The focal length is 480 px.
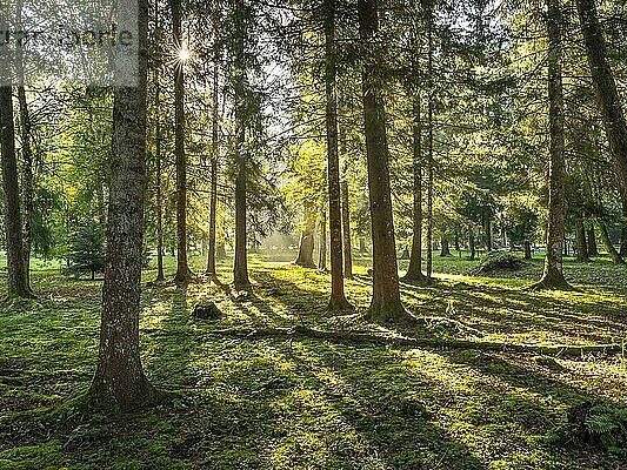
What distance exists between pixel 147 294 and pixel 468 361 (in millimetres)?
11362

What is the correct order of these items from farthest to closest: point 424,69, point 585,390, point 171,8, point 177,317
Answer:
point 177,317, point 424,69, point 171,8, point 585,390

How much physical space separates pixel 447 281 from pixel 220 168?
9421mm

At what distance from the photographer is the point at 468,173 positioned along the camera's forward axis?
1766 centimetres

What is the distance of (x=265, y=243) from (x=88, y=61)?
183 feet

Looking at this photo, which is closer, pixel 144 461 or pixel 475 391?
pixel 144 461

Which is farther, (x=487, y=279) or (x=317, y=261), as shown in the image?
(x=317, y=261)

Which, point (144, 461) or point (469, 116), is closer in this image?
point (144, 461)

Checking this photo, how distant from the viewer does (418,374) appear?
594 centimetres

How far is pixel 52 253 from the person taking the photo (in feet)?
55.8

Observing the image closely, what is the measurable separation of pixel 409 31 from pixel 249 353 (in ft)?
19.5

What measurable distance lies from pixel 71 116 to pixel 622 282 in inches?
728

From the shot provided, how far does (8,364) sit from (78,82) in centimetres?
772

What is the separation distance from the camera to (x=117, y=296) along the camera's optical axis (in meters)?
4.50

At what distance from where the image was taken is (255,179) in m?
16.4

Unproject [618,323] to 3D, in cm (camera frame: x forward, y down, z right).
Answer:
(889, 166, 570)

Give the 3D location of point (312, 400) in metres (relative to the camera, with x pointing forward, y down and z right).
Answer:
(5.13, 1.78, -0.01)

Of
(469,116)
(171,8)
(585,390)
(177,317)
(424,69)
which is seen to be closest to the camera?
(585,390)

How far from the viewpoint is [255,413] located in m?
4.76

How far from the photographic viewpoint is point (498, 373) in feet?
19.4

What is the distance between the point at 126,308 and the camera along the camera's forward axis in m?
4.53

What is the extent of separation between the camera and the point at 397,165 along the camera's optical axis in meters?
15.9

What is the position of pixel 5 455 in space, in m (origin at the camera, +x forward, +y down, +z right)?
(3.71, 1.72, -2.40)
